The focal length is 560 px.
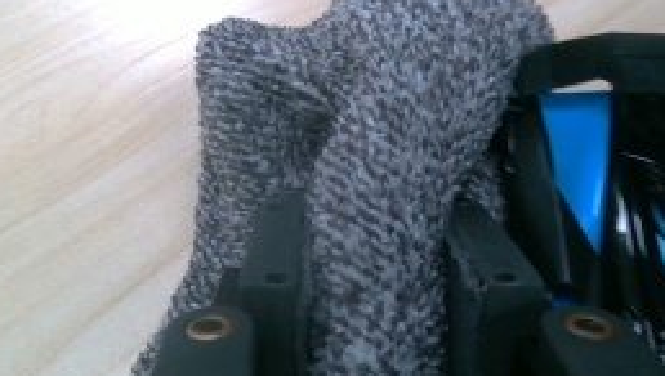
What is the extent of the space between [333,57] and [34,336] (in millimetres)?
86

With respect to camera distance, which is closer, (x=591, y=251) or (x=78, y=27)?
(x=591, y=251)

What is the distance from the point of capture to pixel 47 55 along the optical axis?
154 millimetres

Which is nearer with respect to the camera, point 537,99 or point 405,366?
point 405,366

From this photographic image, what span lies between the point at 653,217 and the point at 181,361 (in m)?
0.08

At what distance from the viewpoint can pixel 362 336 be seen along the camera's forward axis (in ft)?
0.23

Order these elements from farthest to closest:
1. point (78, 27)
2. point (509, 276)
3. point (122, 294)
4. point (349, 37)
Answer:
point (78, 27), point (122, 294), point (349, 37), point (509, 276)

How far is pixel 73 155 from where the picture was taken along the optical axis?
13.8 cm

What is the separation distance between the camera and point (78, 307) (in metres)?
0.12

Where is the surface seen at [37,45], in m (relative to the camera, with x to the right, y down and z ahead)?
(-0.083, -0.040, 0.156)

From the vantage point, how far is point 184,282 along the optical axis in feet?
0.38

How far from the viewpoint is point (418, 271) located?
7.5 cm

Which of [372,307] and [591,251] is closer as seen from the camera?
[372,307]

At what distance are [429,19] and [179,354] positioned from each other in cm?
6.2

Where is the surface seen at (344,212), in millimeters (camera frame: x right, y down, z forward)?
(2, 3, 78)

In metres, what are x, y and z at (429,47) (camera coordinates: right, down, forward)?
(0.015, -0.021, 0.087)

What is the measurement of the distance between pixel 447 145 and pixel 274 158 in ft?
0.10

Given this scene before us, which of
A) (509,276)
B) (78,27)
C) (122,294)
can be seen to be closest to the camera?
(509,276)

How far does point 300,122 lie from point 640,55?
67 millimetres

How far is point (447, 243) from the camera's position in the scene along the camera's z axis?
77 mm

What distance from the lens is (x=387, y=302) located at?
73 mm

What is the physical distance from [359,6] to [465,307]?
1.98 inches

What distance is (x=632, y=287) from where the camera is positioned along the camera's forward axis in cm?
9.2
